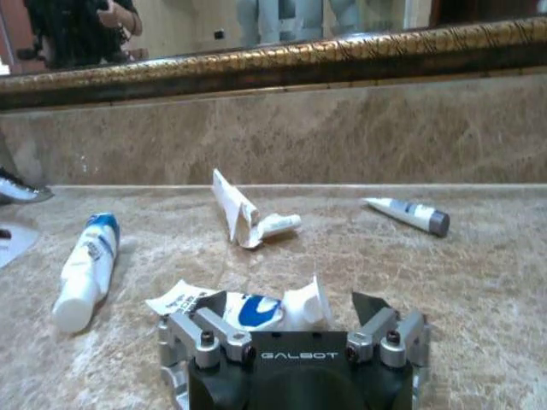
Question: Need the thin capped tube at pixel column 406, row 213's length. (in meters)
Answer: Probably 0.090 meters.

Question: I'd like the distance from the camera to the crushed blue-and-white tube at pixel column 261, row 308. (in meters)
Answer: 0.226 meters or so.

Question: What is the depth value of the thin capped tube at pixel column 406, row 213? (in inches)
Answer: 13.7 inches from the camera.

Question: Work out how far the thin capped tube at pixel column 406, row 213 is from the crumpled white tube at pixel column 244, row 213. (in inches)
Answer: Approximately 8.0 inches.

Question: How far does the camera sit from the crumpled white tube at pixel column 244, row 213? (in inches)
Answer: Looks like 13.0 inches.

